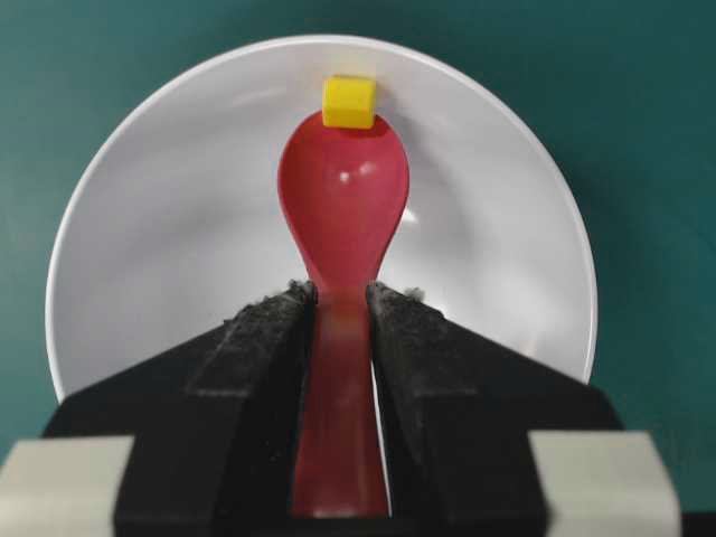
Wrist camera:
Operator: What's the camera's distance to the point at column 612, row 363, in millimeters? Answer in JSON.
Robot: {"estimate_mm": 268}
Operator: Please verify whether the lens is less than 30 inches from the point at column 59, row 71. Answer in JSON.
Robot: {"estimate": true}
